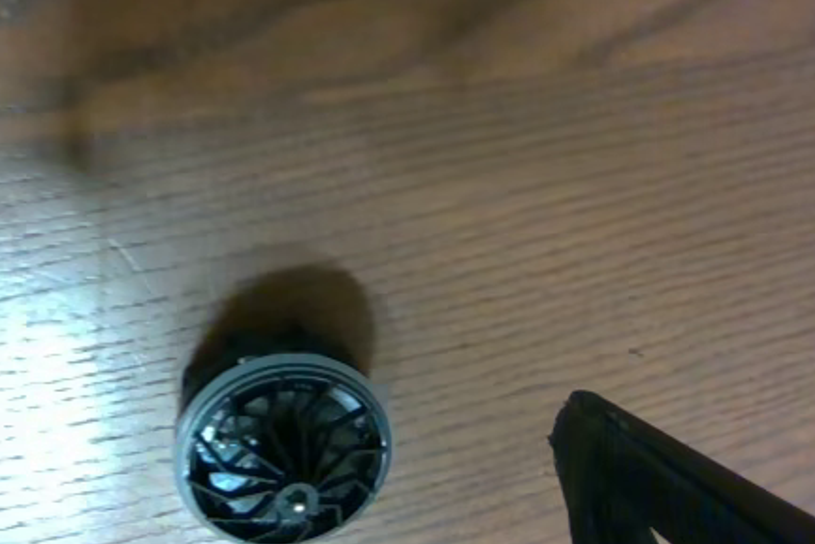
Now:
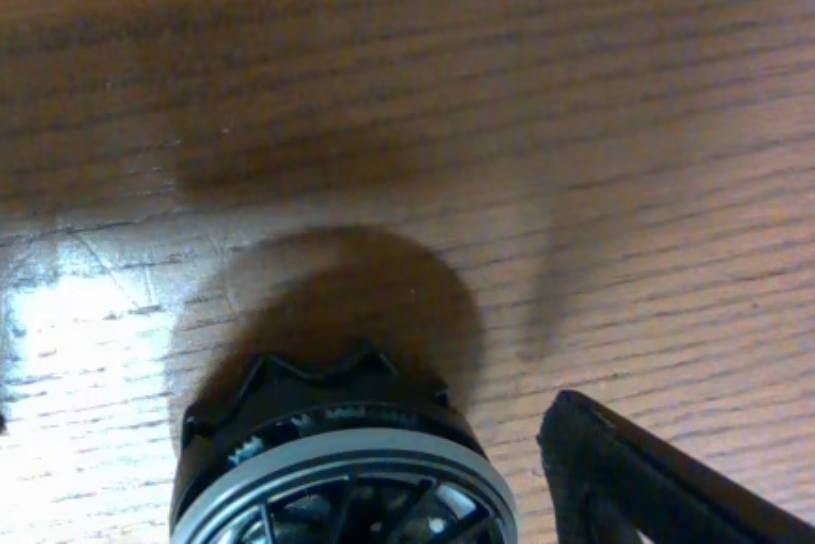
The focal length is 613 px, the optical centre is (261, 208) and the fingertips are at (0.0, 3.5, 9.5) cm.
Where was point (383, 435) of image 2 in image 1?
[300, 362]
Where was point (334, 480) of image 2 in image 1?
[271, 381]
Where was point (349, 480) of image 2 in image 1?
[279, 381]
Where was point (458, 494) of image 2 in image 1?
[345, 394]
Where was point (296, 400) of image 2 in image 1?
[255, 348]
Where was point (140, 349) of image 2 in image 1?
[155, 326]
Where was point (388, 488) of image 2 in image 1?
[302, 392]
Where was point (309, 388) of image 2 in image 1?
[262, 342]
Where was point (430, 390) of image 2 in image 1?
[337, 349]
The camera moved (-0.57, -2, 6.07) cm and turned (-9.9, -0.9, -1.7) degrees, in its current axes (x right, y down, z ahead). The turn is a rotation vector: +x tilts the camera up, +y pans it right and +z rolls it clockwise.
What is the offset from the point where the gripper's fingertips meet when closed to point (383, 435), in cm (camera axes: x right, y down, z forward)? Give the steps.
In image 1: (300, 362)
Lens distortion: small
Without the rotation = (300, 362) rotated by (9.9, 0.9, 1.7) degrees = (306, 254)
Parallax in y = 254 - 435 = -181 px
Pixels from centre = 254 - 208 = 46 px
Depth = (focal length × move down - pixels from centre × move ahead) / parallax = (613 × (-2) - 46 × 6.07) / (-181) = (-1226 - 279.22) / (-181) = -1505.22 / (-181) = 8.3 cm
Right of the camera = (x - centre x) × depth / focal length = (383 - 261) × 8.3 / 613 = 1.7 cm
Down from the camera = (y - centre y) × depth / focal length = (435 - 208) × 8.3 / 613 = 3.1 cm
Offset = (right, down, depth) - fingertips = (1.7, 3.1, 8.3) - (0.0, 3.5, 9.5) = (1.7, -0.4, -1.2) cm
Between the fingers? yes
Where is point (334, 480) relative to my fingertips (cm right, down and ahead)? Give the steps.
In image 1: (271, 381)
Lens distortion: small
Without the rotation = (271, 381) rotated by (9.9, 0.9, 1.7) degrees = (277, 271)
Parallax in y = 271 - 480 = -209 px
Pixels from centre = 271 - 208 = 63 px
Depth = (focal length × move down - pixels from centre × move ahead) / parallax = (613 × (-2) - 63 × 6.07) / (-209) = (-1226 - 382.41) / (-209) = -1608.41 / (-209) = 7.7 cm
Right of the camera = (x - centre x) × depth / focal length = (334 - 261) × 7.7 / 613 = 0.9 cm
Down from the camera = (y - centre y) × depth / focal length = (480 - 208) × 7.7 / 613 = 3.4 cm
Offset = (right, down, depth) - fingertips = (0.9, 3.4, 7.7) - (0.0, 3.5, 9.5) = (0.9, -0.1, -1.8) cm
Between the fingers? yes
